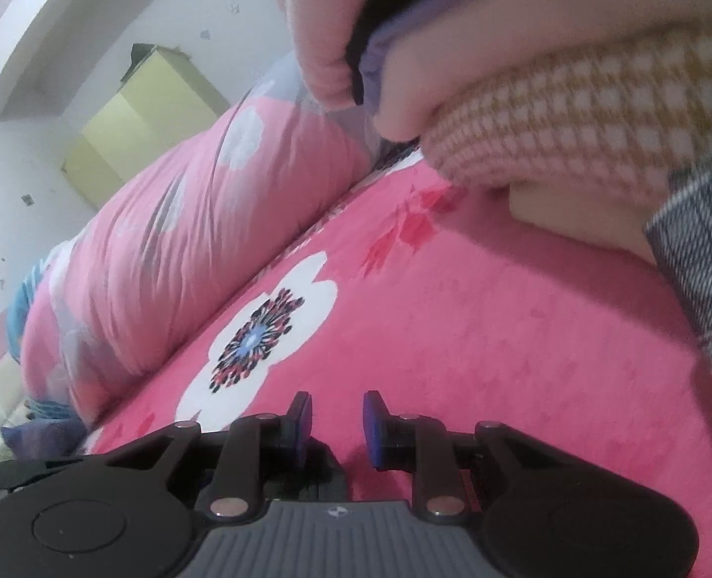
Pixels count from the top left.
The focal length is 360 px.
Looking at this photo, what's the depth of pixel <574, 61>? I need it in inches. Depth: 3.7 inches.
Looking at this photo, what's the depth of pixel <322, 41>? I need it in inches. Depth: 7.1 inches.
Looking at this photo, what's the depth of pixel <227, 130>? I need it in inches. Depth: 22.2 inches.
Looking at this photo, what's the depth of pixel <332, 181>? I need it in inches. Depth: 22.8 inches.
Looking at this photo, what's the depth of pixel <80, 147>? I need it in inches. Depth: 71.1 inches.
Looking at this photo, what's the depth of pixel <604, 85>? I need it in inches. Depth: 3.4 inches.
